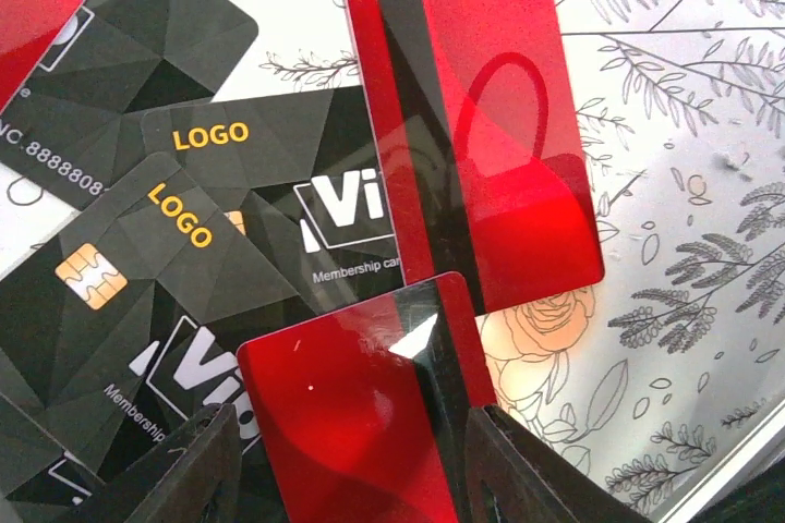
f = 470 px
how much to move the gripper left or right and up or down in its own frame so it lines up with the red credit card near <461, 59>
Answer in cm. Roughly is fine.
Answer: right by 3 cm and up by 7 cm
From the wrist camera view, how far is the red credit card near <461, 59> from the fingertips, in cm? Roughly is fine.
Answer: 9 cm
